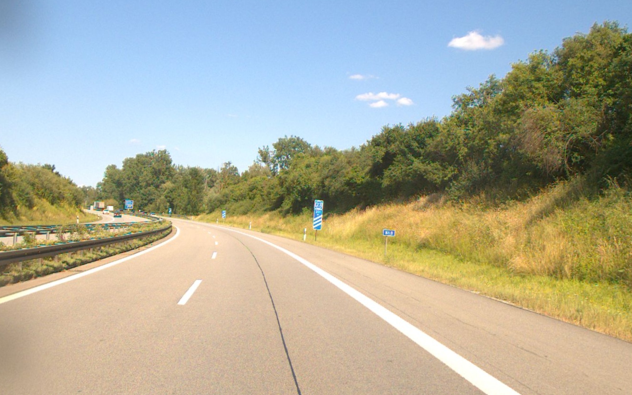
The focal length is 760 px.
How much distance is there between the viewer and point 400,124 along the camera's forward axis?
6367cm

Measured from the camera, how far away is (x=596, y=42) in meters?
33.8

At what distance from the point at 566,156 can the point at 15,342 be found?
29.4 m

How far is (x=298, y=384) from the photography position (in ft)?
23.5

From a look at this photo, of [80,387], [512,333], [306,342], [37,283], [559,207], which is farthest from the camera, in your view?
[559,207]

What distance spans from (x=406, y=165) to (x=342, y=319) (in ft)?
153

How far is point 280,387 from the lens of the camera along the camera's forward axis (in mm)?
7112

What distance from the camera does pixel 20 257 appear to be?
18631 millimetres

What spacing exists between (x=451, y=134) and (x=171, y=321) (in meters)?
35.9

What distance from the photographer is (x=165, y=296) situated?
618 inches

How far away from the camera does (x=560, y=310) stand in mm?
13609

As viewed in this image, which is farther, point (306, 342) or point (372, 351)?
point (306, 342)

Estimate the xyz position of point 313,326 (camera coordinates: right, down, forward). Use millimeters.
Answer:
(-39, 1829, 11319)

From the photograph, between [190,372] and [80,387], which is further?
[190,372]

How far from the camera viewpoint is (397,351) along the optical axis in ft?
30.3

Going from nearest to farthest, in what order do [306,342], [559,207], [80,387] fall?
[80,387] < [306,342] < [559,207]

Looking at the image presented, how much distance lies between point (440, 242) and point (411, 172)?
21135mm

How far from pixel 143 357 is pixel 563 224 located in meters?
19.1

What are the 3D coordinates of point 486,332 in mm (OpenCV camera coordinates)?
(2397, 1810, 10847)

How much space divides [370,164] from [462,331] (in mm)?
66746

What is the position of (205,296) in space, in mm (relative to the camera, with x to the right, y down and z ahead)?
(-2310, 1972, 15880)

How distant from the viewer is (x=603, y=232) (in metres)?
22.7

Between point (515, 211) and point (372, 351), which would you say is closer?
point (372, 351)
